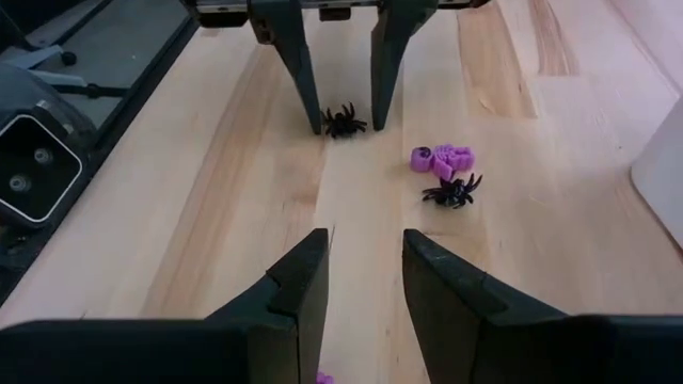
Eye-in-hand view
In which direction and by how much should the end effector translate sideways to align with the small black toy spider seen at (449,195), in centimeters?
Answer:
Estimate: 4.8 centimeters to the right.
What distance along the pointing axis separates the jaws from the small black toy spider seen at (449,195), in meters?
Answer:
0.078 meters ahead.
